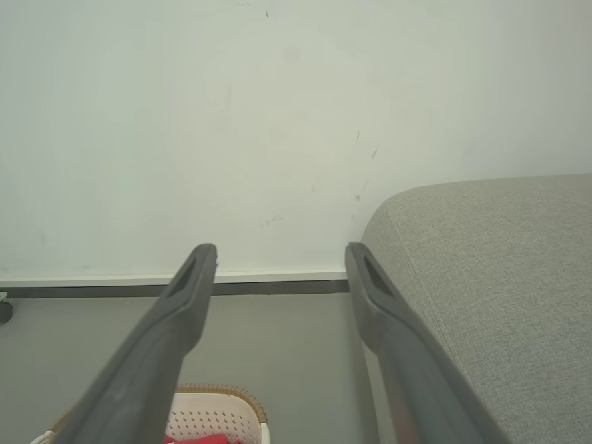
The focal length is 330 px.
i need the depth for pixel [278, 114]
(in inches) 23.6 inches
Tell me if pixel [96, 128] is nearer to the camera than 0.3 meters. No
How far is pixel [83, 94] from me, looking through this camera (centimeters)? 60.6 centimeters
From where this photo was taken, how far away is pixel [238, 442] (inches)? 17.8 inches
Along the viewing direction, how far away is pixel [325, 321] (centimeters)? 70.5 centimeters
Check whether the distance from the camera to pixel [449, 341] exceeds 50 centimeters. No
